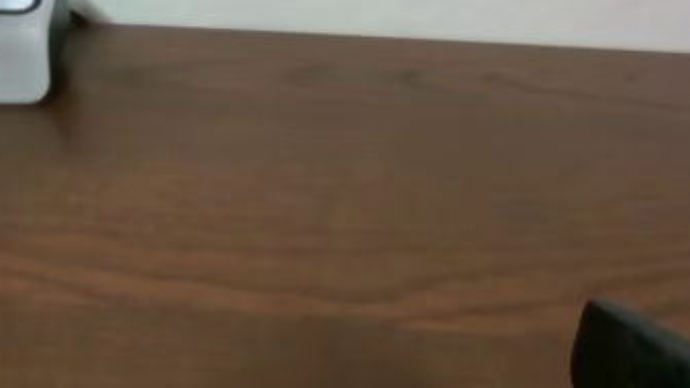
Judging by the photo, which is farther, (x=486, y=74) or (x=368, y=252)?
(x=486, y=74)

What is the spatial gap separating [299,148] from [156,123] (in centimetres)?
10.3

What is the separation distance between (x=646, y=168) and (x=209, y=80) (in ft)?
1.024

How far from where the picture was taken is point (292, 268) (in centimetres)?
35.4

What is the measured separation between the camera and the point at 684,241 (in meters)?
0.416

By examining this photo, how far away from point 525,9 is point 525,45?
3.4 centimetres

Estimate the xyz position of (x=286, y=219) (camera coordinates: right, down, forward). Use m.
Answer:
(-0.035, 0.014, 0.387)

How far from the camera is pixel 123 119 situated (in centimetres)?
45.3

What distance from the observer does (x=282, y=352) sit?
12.22 inches

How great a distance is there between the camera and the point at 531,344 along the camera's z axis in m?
0.337

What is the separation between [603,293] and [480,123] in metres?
0.168

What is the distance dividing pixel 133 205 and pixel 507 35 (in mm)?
394

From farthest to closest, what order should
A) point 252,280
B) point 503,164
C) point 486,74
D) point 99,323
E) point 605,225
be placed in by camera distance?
point 486,74 > point 503,164 > point 605,225 > point 252,280 > point 99,323

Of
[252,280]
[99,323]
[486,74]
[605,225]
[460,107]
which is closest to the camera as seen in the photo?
[99,323]

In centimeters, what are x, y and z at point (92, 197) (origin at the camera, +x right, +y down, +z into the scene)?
(-15.0, 0.3, 37.9)

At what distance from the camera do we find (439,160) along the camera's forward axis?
457 mm

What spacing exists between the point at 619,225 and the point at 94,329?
0.990 feet

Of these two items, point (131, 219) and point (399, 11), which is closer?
point (131, 219)

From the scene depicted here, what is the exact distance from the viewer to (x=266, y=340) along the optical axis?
0.314 metres

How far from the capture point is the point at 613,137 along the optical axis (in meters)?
0.505

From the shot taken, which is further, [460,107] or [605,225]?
[460,107]

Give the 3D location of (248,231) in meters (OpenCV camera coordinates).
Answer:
(-0.055, 0.021, 0.374)

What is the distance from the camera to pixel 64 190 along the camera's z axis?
38.1 cm
